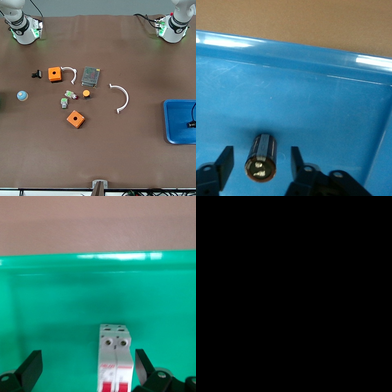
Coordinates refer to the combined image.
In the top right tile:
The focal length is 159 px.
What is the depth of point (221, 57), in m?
0.167
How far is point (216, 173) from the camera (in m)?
0.108
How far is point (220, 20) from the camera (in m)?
0.160
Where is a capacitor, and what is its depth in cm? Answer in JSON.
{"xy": [261, 157], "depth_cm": 14.5}
